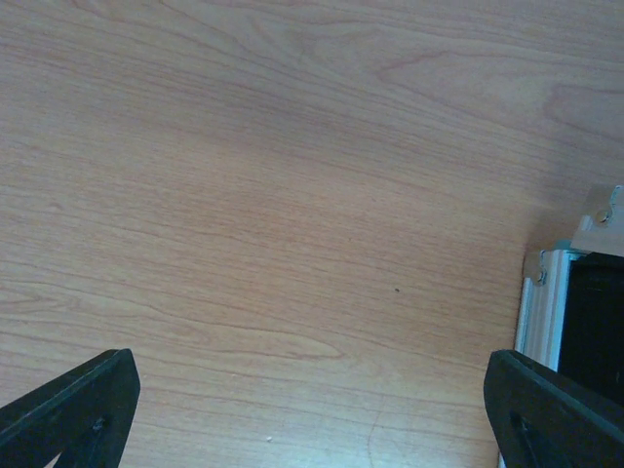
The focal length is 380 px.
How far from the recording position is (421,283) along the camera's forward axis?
0.22m

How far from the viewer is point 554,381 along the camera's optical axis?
0.241 feet

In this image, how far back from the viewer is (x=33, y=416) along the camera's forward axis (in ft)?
0.20

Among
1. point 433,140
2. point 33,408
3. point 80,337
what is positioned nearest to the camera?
point 33,408

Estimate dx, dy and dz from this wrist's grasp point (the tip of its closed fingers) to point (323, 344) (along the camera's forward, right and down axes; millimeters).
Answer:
(117, 8, 26)

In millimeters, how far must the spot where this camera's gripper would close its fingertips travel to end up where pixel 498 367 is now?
45

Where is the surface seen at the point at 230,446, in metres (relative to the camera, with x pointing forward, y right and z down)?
(0.205, -0.042, 0.114)

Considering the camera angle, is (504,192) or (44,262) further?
(504,192)

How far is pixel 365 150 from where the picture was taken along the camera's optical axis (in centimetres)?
22.1

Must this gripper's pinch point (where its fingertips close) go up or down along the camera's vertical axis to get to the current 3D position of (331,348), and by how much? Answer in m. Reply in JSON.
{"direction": "down", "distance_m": 0.028}

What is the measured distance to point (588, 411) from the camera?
0.205 feet

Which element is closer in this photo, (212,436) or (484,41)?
(212,436)

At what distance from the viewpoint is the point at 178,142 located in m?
0.21

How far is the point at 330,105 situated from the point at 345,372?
0.15 meters

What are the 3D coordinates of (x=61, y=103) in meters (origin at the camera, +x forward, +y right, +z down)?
(0.210, -0.137, -0.074)

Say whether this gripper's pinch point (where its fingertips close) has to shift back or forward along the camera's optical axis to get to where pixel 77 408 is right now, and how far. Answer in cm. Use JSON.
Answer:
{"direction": "back", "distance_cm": 2.3}

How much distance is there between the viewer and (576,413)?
0.210 feet

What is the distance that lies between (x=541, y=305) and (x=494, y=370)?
13.6cm

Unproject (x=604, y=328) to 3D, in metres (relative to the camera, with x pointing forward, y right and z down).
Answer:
(0.197, 0.155, 0.048)

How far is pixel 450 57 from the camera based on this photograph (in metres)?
0.23

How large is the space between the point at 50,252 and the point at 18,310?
35 millimetres

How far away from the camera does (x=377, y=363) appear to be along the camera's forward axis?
0.702 feet

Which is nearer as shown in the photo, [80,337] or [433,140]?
[80,337]

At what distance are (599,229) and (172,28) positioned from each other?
0.25 meters

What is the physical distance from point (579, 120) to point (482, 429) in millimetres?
195

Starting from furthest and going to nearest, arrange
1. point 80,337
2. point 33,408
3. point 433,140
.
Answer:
point 433,140 > point 80,337 > point 33,408

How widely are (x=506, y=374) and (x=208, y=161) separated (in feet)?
0.59
